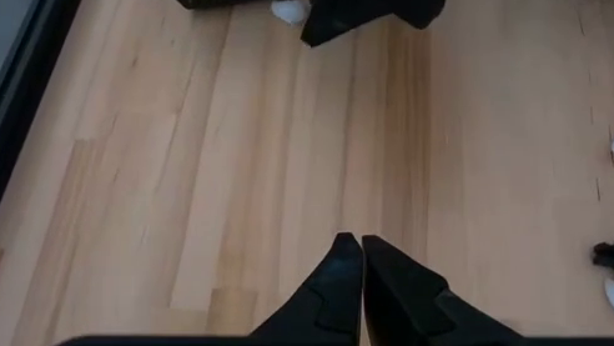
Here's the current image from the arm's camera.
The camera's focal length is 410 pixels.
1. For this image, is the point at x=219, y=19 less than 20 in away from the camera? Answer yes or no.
yes
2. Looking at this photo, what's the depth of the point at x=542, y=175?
around 22.0 cm
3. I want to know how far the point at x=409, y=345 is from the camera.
around 6.7 cm
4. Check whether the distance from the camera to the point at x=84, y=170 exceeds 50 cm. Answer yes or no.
no
